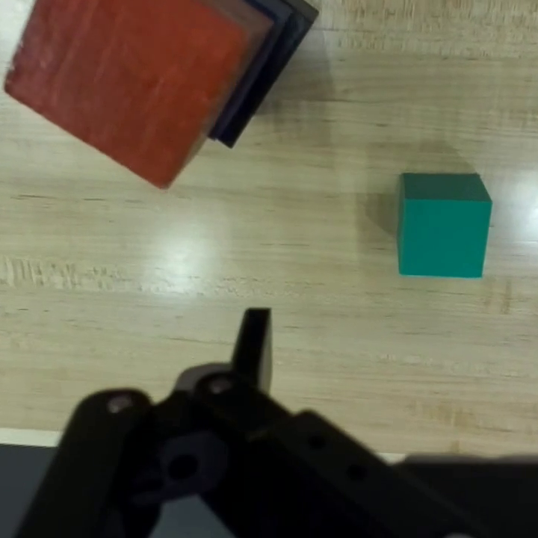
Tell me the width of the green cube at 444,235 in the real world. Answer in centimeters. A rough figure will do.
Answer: It measures about 5 centimeters.
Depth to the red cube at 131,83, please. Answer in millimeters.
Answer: Approximately 140 millimeters.
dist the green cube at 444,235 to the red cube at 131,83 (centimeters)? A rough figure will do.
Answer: Best guess: 19 centimeters.
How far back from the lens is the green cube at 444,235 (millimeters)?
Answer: 286 millimeters, roughly.
